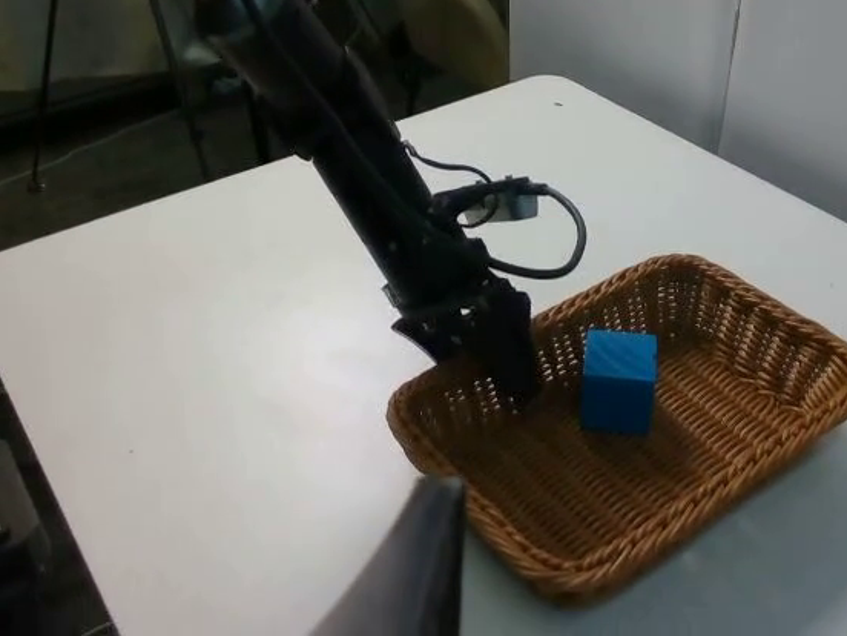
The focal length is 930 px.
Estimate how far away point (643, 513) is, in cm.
60.6
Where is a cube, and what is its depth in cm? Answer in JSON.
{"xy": [619, 377], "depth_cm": 62.9}
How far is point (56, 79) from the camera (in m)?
2.467
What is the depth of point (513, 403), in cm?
65.2
